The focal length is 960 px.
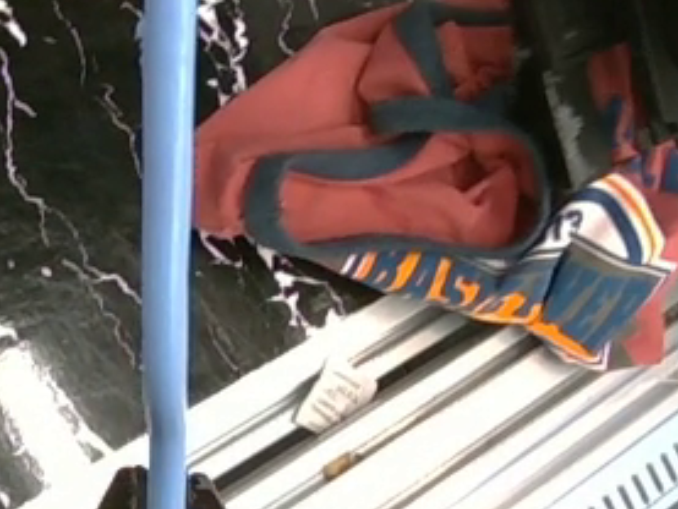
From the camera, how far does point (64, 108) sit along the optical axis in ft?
1.359

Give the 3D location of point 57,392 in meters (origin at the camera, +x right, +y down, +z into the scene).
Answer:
(-0.118, 0.057, 0.385)

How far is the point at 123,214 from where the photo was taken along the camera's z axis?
16.38 inches

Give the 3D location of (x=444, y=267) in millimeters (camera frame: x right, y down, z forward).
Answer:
(46, 7, 443)

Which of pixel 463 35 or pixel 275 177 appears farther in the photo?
pixel 463 35

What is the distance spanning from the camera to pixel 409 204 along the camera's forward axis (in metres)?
0.447

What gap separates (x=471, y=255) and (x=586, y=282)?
0.053m

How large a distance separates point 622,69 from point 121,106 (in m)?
0.212

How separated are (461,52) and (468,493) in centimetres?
20.8

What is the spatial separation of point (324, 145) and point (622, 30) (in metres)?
0.130

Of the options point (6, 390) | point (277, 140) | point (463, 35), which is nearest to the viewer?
point (6, 390)

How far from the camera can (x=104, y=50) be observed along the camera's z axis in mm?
429

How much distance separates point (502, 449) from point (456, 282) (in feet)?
0.314

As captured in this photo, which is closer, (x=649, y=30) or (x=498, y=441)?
(x=649, y=30)

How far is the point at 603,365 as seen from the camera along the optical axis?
19.96 inches

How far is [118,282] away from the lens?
40.8 centimetres

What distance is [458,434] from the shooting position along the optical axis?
472mm

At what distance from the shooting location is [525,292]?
448mm

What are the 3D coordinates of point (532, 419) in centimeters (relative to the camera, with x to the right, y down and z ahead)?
(9.6, 8.4, 49.3)

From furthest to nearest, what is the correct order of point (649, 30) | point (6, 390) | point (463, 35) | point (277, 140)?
point (463, 35)
point (277, 140)
point (649, 30)
point (6, 390)

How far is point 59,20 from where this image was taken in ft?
1.385

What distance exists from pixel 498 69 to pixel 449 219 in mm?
75
